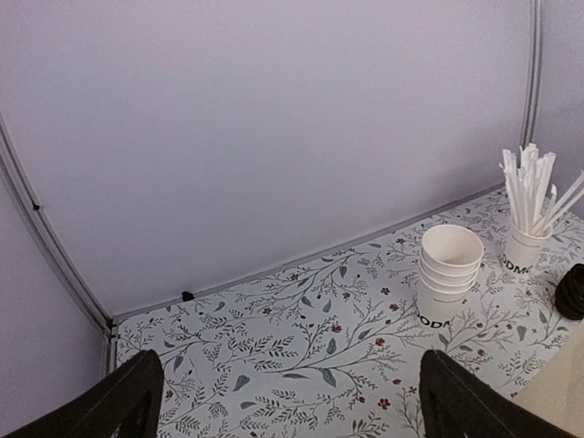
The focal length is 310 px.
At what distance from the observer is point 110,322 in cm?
56.2

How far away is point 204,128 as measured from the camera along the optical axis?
18.18 inches

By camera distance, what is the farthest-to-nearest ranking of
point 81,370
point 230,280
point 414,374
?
1. point 230,280
2. point 81,370
3. point 414,374

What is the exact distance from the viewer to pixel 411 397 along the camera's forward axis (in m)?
0.357

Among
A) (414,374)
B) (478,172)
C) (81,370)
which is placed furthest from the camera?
(478,172)

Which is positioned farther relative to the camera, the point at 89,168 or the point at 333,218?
the point at 333,218

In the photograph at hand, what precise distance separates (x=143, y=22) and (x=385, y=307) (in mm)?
586

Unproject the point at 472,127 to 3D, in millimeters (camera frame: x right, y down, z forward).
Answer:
(443, -212, 646)

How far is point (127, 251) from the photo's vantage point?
20.28 inches

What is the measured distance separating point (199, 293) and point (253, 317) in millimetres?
150

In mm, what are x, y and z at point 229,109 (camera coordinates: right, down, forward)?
(-93, -163, 460)

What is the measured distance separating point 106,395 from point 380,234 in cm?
64.9

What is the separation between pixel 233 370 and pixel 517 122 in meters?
0.936

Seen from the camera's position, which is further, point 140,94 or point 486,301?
point 486,301

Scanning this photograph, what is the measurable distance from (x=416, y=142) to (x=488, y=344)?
421mm

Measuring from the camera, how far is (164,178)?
478 millimetres

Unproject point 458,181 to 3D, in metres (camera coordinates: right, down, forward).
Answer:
(0.434, -0.087, 0.716)

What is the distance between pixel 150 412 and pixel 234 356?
1.349 ft

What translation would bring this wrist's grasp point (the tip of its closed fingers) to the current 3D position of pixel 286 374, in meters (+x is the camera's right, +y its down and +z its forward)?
(-0.004, 0.185, 0.326)

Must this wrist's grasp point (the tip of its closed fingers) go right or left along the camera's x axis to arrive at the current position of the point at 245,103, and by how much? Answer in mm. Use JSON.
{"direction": "left", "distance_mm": 70}

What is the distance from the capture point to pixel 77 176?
0.421m

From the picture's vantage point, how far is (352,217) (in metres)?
0.651

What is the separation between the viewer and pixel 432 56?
521 millimetres

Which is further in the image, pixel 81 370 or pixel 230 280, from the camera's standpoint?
pixel 230 280

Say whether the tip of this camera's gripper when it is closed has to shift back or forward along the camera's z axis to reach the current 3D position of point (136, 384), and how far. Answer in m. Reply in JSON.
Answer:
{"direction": "back", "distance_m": 0.018}

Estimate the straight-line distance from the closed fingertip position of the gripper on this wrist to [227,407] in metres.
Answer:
0.377

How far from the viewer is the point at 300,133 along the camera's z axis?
52.0cm
